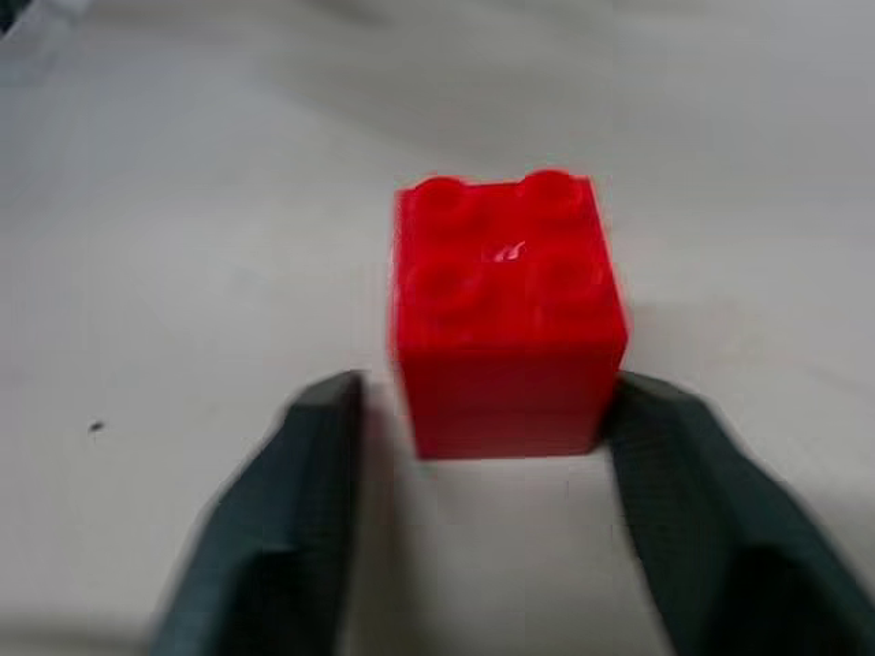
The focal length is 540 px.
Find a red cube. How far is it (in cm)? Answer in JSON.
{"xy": [506, 313], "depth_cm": 7.9}
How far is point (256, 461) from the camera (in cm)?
7.2
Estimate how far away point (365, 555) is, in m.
0.094
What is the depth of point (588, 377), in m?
0.087
